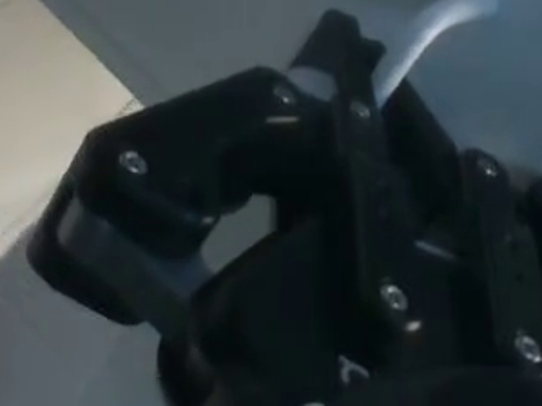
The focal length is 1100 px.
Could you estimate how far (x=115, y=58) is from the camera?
0.57 metres

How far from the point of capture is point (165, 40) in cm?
54.4

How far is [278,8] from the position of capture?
0.50 meters

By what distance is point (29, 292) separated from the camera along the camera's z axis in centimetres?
143.5

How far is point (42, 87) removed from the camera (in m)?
0.70

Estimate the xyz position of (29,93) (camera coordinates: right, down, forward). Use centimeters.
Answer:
(-15.3, -7.0, 69.2)

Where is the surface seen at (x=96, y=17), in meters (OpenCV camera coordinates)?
(-0.091, -0.097, 0.571)

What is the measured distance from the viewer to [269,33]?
0.51 metres

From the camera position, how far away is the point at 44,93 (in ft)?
2.31

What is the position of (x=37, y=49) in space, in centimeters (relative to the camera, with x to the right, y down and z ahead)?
(-14.2, -9.3, 66.3)

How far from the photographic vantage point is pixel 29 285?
1436mm

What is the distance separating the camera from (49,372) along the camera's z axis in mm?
1417
